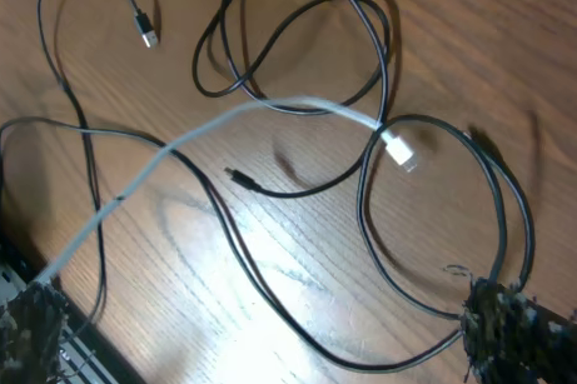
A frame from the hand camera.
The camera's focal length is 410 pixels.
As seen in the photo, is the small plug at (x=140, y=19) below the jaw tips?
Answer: no
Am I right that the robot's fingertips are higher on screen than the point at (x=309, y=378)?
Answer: yes
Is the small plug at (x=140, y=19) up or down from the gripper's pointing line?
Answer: up
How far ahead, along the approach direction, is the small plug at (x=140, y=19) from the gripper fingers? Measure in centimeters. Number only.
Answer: 33.1
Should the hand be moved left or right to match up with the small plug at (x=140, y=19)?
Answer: left
